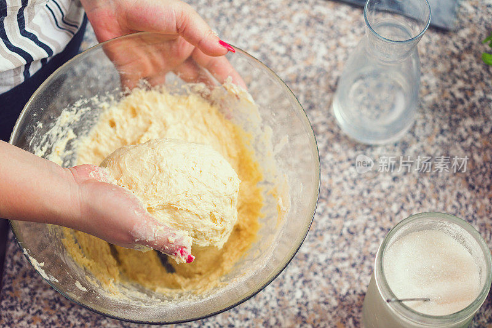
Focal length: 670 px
Find the depth of the ball of dough at (181, 186).
1. 1.849 metres 2. 0.570 metres 3. 1.249 metres 4. 0.844 metres
2
How far does the camera sit from the spot at pixel (249, 188)?
1. 0.638 metres 2. 0.313 metres
1
what depth is the spot at pixel (260, 114) at
1. 0.165 metres 2. 1.262 metres 3. 0.325 metres 4. 0.641 metres
4
From where this photo was taken, how far away is the bowl rim at (254, 290)?
1. 0.888 metres 2. 2.246 metres 3. 1.412 metres 4. 0.558 metres
4
